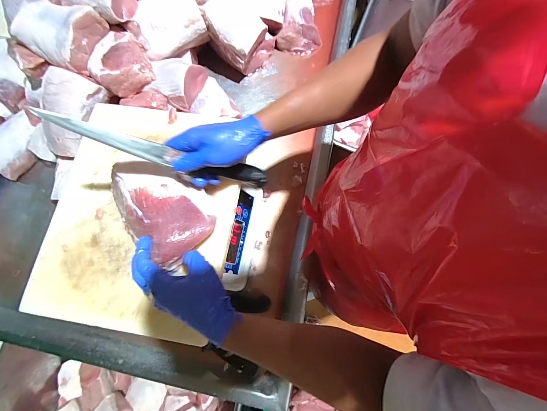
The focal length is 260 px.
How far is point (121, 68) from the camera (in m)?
0.552
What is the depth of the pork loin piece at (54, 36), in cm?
55.3
